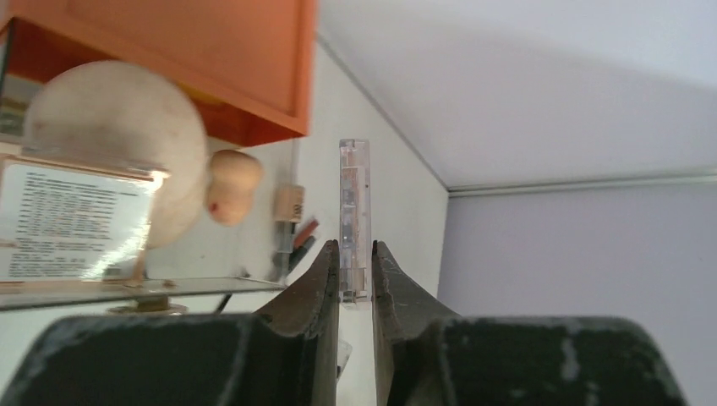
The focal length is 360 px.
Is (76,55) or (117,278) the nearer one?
(76,55)

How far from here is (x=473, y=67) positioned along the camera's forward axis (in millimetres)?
650

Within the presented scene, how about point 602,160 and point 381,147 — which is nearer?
point 381,147

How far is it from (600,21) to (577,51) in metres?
0.058

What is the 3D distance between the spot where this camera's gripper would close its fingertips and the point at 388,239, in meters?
0.643

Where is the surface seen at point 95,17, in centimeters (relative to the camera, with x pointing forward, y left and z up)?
(15.5, 11.4, 8.0)

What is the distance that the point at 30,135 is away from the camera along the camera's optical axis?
0.550ft

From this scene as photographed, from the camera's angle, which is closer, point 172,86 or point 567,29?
point 172,86

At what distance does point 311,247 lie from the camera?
58.6 centimetres

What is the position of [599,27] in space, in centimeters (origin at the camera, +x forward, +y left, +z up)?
(53.5, -35.5, 26.3)

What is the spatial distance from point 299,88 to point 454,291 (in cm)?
88.3

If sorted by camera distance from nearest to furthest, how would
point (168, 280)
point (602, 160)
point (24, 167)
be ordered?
point (24, 167) < point (168, 280) < point (602, 160)

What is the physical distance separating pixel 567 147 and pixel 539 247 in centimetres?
27.1

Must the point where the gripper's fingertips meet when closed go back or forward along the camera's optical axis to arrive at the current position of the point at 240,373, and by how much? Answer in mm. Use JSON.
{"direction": "back", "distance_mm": 116}

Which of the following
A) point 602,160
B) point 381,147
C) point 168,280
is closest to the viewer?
point 168,280

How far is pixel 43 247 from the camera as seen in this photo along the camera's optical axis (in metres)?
0.170

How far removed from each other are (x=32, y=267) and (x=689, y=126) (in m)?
0.971

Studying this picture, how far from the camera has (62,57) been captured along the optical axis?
0.565 ft

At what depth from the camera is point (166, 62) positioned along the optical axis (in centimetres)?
17.8

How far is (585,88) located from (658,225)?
42.1 cm

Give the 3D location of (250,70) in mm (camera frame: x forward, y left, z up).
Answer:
(224, 68, 83)

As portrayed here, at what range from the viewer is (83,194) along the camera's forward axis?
17.2cm

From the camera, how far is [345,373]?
25.23 inches

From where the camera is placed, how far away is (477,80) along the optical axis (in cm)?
68.1

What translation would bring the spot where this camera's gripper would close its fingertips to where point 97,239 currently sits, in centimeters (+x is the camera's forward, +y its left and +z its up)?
(3.4, 13.2, 0.0)

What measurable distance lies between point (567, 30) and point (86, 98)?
0.620m

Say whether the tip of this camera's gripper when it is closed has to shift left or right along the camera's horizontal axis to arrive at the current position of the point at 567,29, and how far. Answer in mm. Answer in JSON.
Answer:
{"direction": "right", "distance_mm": 317}
